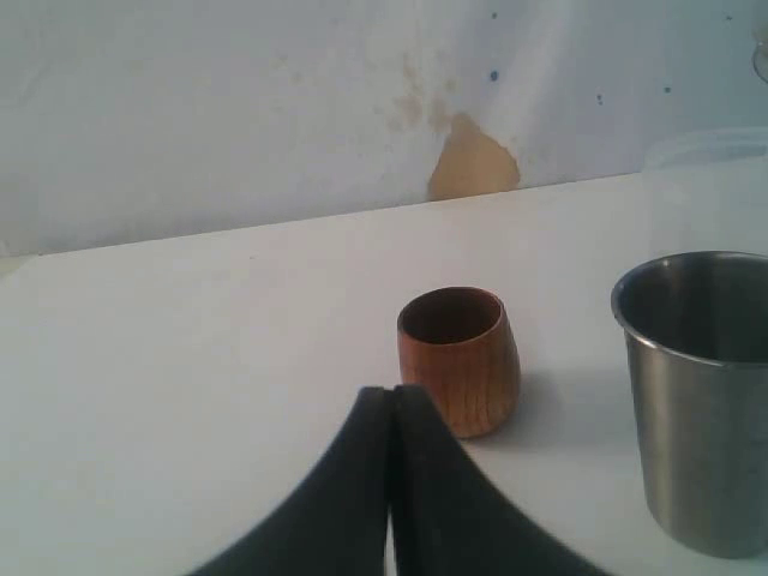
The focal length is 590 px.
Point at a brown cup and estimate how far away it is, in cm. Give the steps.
Location: (459, 358)
Edges: (444, 289), (474, 437)
Apparent span = √((474 - 444)² + (437 - 289)²) = 151 px
True span ≈ 9.0 cm
Depth = focal length · true span / apparent span = 590 · 9.0 / 151 = 35.2 cm
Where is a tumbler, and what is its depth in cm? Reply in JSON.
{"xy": [702, 397], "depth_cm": 22.2}
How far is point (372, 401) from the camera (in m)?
0.107
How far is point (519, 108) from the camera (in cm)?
66.5
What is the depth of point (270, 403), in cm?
42.5
